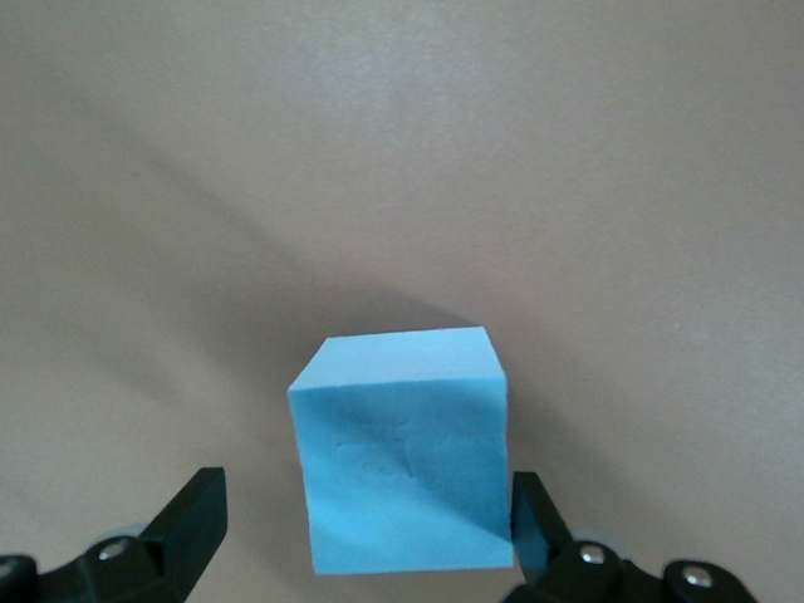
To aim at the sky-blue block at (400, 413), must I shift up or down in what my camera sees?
up
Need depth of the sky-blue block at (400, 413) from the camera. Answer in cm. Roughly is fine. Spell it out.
thirteen centimetres
